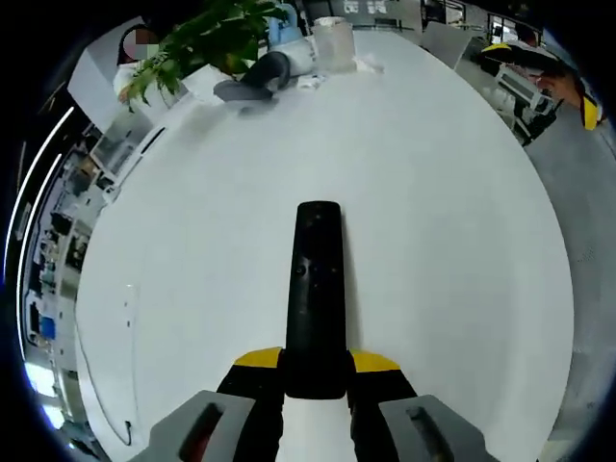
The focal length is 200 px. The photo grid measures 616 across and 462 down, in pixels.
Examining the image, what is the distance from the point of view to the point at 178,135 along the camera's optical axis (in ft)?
1.20

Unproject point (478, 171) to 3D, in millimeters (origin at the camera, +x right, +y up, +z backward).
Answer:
(183, 86, -168)

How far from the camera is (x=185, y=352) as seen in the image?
0.16 m

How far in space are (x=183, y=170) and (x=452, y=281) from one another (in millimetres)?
405

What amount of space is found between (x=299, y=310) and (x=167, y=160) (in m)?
0.44

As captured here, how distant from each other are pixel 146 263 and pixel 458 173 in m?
0.42

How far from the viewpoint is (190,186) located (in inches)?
9.94

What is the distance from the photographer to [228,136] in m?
0.28

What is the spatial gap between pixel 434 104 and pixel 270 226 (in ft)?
1.02

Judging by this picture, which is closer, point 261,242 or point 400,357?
point 400,357

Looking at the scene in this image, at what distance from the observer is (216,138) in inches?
11.51

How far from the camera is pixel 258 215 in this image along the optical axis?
20.0 cm

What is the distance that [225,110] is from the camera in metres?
0.34

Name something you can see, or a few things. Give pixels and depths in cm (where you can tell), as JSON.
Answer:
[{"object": "plant", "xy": [202, 38]}, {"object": "black remote control", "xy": [315, 289], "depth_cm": 12.1}, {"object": "white table", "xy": [433, 241], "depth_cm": 15.4}]

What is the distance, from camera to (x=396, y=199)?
6.89 inches

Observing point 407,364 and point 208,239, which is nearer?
point 407,364

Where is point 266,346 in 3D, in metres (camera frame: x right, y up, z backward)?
(-0.043, -0.082, -0.149)

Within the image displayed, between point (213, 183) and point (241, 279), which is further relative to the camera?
point (213, 183)
